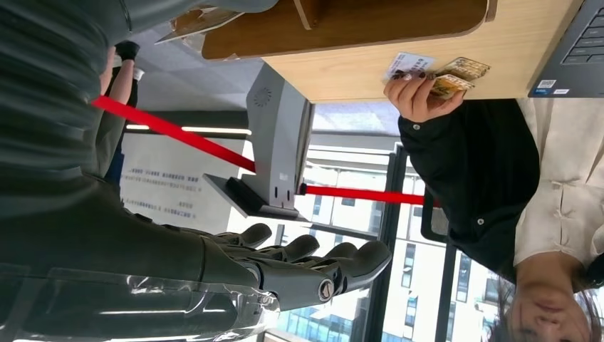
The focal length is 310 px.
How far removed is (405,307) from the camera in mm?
3537

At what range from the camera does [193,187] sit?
3.844 meters

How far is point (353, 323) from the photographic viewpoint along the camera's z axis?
3.926 meters

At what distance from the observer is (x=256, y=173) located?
4.525 ft

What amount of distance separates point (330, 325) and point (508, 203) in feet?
12.656

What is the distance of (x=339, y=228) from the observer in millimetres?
4227

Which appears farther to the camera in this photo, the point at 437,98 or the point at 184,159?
the point at 184,159

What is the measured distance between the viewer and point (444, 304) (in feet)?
11.112

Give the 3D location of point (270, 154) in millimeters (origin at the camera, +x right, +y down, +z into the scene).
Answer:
(-137, -89, 1367)

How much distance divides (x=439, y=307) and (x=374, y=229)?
3.771 feet

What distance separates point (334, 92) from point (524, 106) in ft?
1.421

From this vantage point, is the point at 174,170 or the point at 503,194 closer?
the point at 503,194

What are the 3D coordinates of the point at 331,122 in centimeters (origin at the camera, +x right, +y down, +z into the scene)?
(35.8, -62.4, 362.5)

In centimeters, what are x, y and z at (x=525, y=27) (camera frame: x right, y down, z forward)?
(25.7, -16.9, 34.8)

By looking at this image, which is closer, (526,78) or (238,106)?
(526,78)

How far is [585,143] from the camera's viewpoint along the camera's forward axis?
628mm

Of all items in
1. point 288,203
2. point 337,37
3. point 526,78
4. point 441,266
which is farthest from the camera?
point 441,266

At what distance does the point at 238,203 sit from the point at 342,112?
224.2 cm

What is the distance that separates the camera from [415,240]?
367.8 centimetres

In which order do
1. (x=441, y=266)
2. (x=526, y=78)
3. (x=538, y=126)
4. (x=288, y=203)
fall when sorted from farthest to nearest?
(x=441, y=266) → (x=288, y=203) → (x=538, y=126) → (x=526, y=78)

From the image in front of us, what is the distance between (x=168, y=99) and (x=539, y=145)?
149.15 inches

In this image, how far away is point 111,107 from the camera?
873mm

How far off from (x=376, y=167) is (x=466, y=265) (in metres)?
1.584
